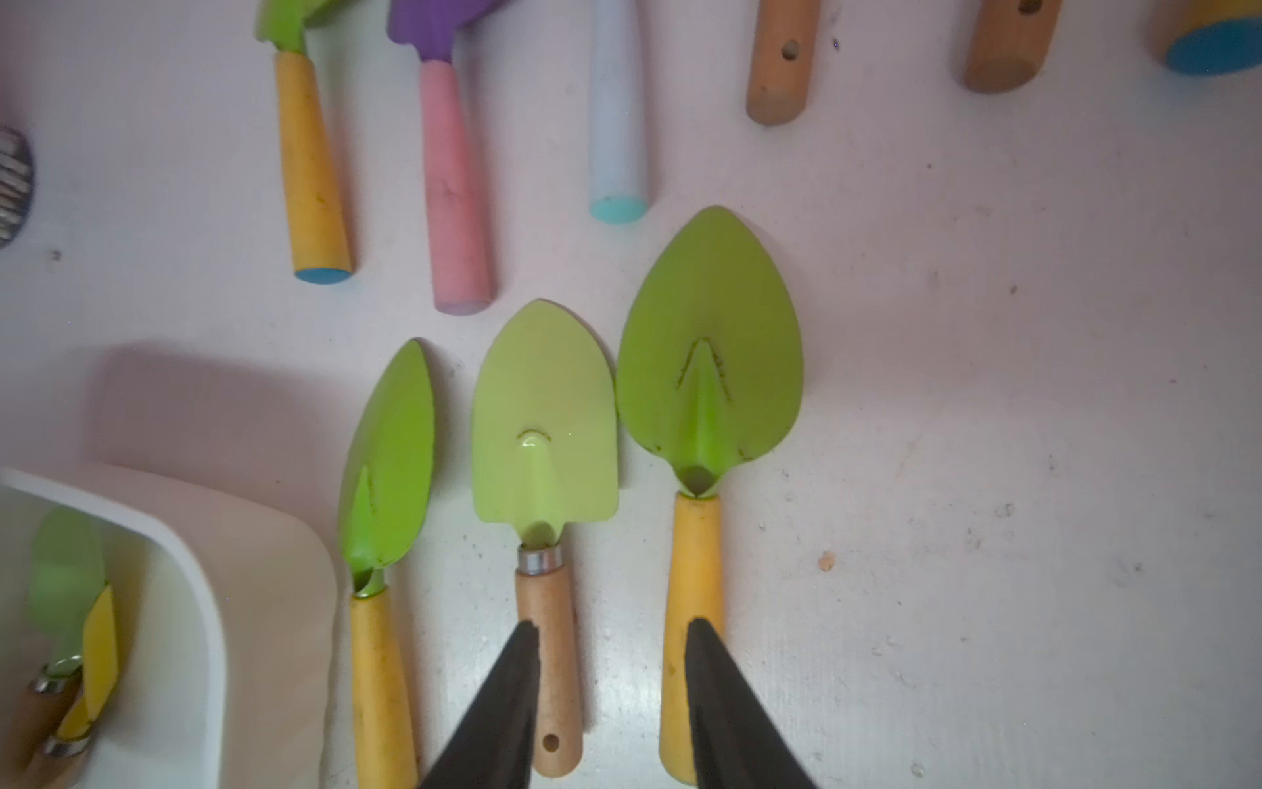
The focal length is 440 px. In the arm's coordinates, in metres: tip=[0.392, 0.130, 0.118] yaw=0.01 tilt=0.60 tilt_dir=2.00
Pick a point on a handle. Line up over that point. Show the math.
Handle: pixel (378, 688)
Going straight down, the gripper lands at: (665, 552)
Error right in the picture ≈ -0.130 m
Error up in the picture ≈ -0.067 m
Picture right, in the arm's axes = (cos(yaw), sin(yaw)) = (cos(0.01), sin(0.01)) = (1.000, 0.010)
Picture up, in the arm's axes = (-sin(yaw), cos(yaw)) = (-0.010, 1.000)
Move = error right × picture right + error up × picture up = -0.130 × (1.000, 0.010) + (-0.067) × (-0.010, 1.000) = (-0.129, -0.068) m
New position = tip + move = (0.392, 0.130) + (-0.129, -0.068) = (0.263, 0.062) m
Distance to move = √((-0.129)² + (-0.068)²) = 0.146 m
Lined up to begin with (within 0.02 m)? 0.146 ≥ 0.02, so no
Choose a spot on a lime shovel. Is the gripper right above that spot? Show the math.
Lime shovel: pixel (712, 338)
Going straight down, the gripper lands at: (665, 552)
Error right in the picture ≈ 0.019 m
Error up in the picture ≈ 0.077 m
Picture right, in the arm's axes = (cos(yaw), sin(yaw)) = (cos(0.01), sin(0.01)) = (1.000, 0.010)
Picture up, in the arm's axes = (-sin(yaw), cos(yaw)) = (-0.010, 1.000)
Move = error right × picture right + error up × picture up = 0.019 × (1.000, 0.010) + 0.077 × (-0.010, 1.000) = (0.018, 0.077) m
New position = tip + move = (0.392, 0.130) + (0.018, 0.077) = (0.410, 0.207) m
Distance to move = √(0.018² + 0.077²) = 0.079 m
Lined up (within 0.02 m)? 0.079 ≥ 0.02, so no
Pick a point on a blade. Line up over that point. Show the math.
Blade: pixel (388, 472)
Going straight down, the gripper lands at: (665, 552)
Error right in the picture ≈ -0.127 m
Error up in the picture ≈ 0.024 m
Picture right, in the arm's axes = (cos(yaw), sin(yaw)) = (cos(0.01), sin(0.01)) = (1.000, 0.010)
Picture up, in the arm's axes = (-sin(yaw), cos(yaw)) = (-0.010, 1.000)
Move = error right × picture right + error up × picture up = -0.127 × (1.000, 0.010) + 0.024 × (-0.010, 1.000) = (-0.127, 0.023) m
New position = tip + move = (0.392, 0.130) + (-0.127, 0.023) = (0.265, 0.153) m
Distance to move = √((-0.127)² + 0.023²) = 0.129 m
Lined up to begin with (within 0.02 m)? 0.129 ≥ 0.02, so no
